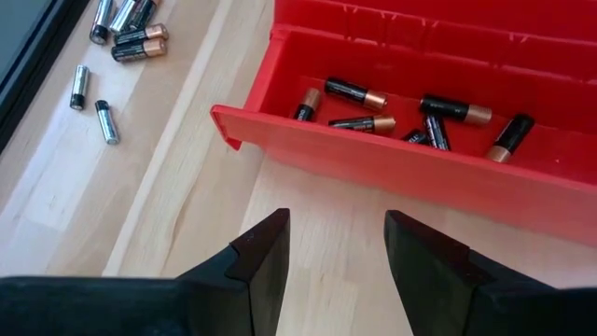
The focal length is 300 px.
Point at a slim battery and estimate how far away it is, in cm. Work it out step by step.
Location: (156, 32)
Endpoints: (115, 37), (167, 31)
Span in the image = √((167 − 115)² + (37 − 31)²) = 52 px
Real span ≈ 4.9 cm
Distance from the camera = focal length × real span / span in the image = 300 × 4.9 / 52 = 28.3 cm
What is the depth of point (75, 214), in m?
0.246
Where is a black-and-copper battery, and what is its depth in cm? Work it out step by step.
Location: (347, 90)
Endpoints: (326, 83), (386, 104)
Span in the image = √((386 − 326)² + (104 − 83)²) = 64 px
Real span ≈ 4.9 cm
Distance from the camera = focal length × real span / span in the image = 300 × 4.9 / 64 = 23.0 cm
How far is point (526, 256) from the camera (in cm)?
19.8
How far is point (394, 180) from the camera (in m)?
0.176
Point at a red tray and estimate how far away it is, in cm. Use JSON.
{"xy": [500, 55], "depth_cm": 17.6}
